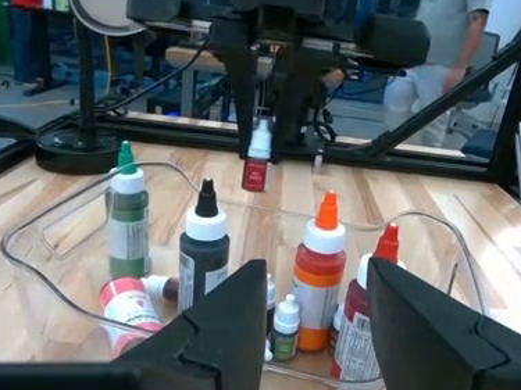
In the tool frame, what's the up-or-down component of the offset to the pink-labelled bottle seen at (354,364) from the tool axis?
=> 0.145 metres down relative to the gripper axis.
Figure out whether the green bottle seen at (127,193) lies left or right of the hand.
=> Looks like left.
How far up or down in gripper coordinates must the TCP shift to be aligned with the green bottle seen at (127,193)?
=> You'd move 0.061 metres down.
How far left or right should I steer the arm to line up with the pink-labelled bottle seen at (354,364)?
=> Something like 0.038 metres right.
